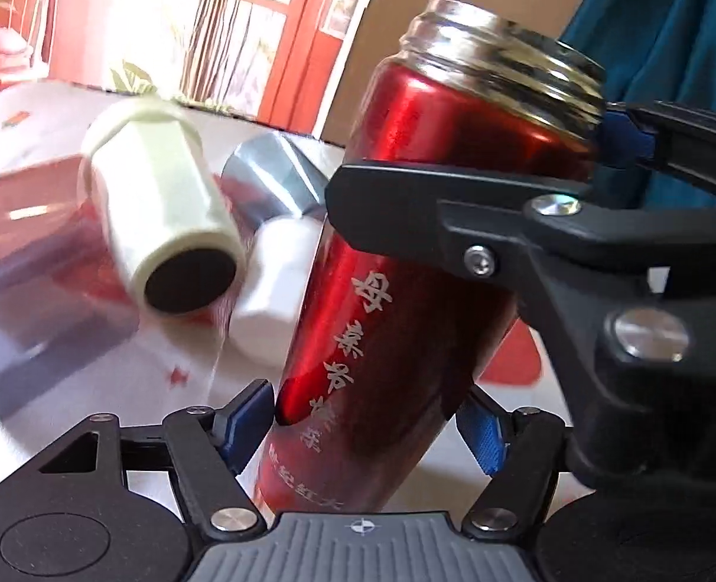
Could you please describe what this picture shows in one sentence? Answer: A black gripper is around an open, tilted red metallic bottle with Chinese writing on it, with several other containers lying on the table behind it.
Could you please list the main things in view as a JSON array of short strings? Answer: ["red metallic bottle", "black gripper", "pale green container", "white container", "silvery grey container", "clear plastic box", "tabletop", "teal curtain"]
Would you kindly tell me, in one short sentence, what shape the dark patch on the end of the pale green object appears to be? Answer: It appears oval.
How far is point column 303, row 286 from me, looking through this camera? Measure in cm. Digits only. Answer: 22.0
